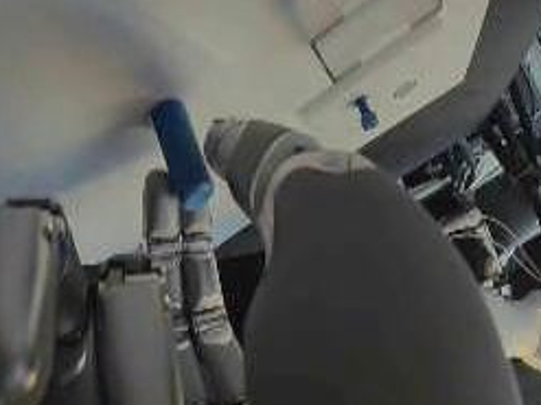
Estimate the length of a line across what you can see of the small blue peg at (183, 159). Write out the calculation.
Real span: about 4.5 cm
Edges: (164, 102), (199, 206)
Apparent span = sqrt((199 - 164)^2 + (206 - 102)^2) = 110 px
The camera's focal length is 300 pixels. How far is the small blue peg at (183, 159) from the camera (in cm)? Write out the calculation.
Distance from the camera = focal length * real span / apparent span = 300 * 4.5 / 110 = 12.3 cm
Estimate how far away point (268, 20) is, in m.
0.119
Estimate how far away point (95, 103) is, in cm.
11.0
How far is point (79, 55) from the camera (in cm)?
8.8
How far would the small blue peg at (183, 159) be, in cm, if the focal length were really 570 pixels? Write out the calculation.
Distance from the camera = focal length * real span / apparent span = 570 * 4.5 / 110 = 23.3 cm
